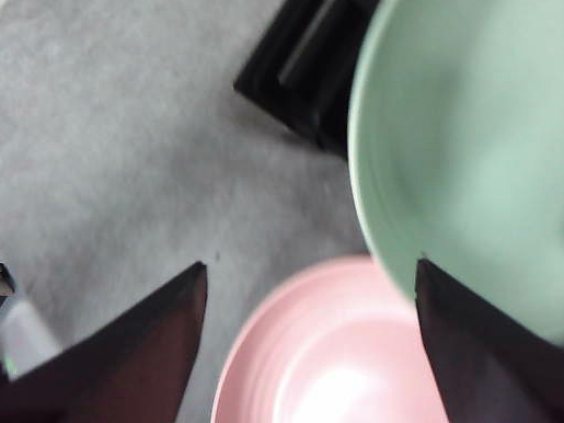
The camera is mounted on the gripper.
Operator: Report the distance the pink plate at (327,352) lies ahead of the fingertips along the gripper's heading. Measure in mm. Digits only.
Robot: 152
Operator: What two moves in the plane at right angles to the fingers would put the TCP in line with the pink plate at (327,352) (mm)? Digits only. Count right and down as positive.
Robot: 12, 164
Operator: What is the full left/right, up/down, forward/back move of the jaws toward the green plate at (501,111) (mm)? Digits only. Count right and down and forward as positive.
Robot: 91, -8, 124
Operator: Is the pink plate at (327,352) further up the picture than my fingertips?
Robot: no
